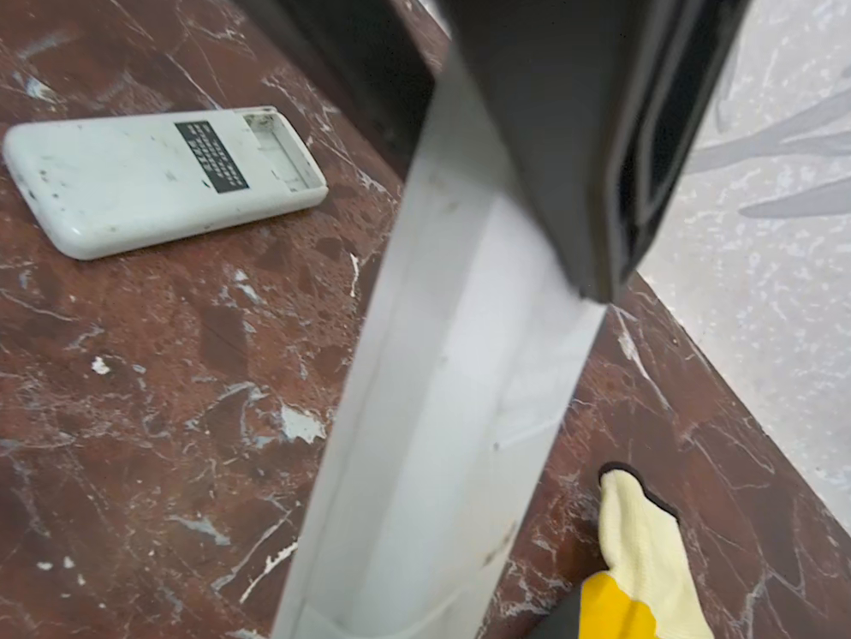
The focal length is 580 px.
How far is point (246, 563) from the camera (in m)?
0.209
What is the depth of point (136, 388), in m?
0.214
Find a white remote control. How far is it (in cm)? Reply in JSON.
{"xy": [133, 181], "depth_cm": 23.3}
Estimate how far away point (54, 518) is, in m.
0.180
